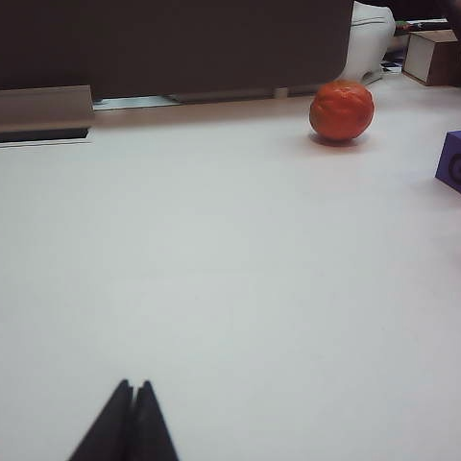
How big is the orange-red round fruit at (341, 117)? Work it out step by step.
Actual size ≈ 7.3 cm
Edges: (339, 140), (345, 81)
Size in pixels = √((345 − 339)² + (140 − 81)²) = 59 px
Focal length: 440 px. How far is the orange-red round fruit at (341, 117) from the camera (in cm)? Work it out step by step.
Distance from the camera = focal length × actual size / size in pixels = 440 × 7.3 / 59 = 54.4 cm
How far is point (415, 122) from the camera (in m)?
0.631
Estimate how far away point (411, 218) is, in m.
0.417
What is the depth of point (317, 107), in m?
0.565
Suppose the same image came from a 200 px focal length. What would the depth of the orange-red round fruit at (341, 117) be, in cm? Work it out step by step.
Distance from the camera = focal length × actual size / size in pixels = 200 × 7.3 / 59 = 24.7 cm
